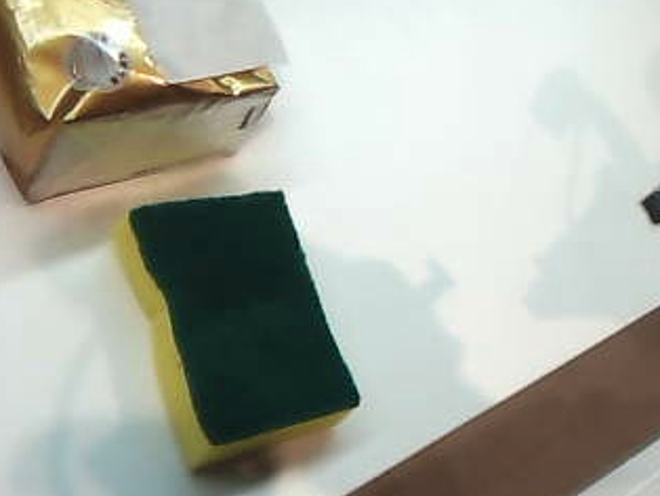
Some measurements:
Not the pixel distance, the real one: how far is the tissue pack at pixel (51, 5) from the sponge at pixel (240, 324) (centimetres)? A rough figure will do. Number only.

14

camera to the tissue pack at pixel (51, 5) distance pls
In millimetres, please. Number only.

385

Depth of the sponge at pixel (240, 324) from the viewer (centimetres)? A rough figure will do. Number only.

40

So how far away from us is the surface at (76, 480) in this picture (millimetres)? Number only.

373

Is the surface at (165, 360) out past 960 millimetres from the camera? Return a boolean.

false

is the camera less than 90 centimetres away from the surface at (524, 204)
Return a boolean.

true

